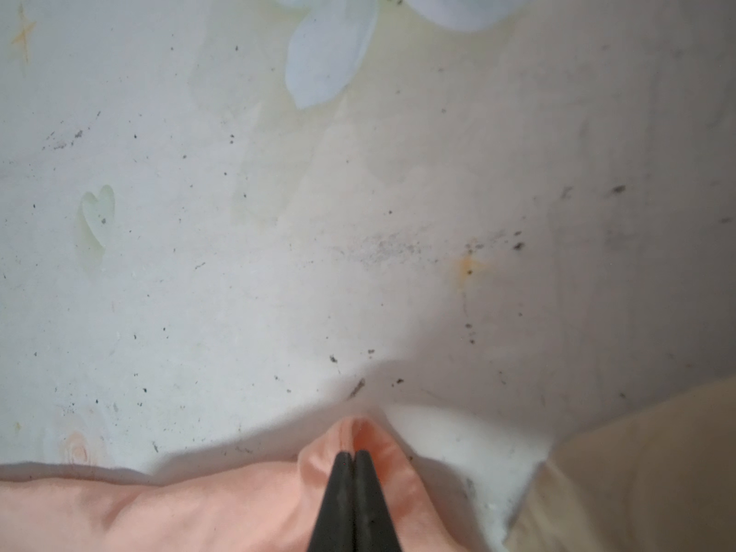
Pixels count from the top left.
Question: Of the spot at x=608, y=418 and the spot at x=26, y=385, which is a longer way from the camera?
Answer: The spot at x=26, y=385.

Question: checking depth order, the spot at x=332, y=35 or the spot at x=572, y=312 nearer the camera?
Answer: The spot at x=572, y=312.

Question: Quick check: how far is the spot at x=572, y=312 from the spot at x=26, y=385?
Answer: 35.3 cm.

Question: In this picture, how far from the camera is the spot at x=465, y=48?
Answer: 10.2 cm.

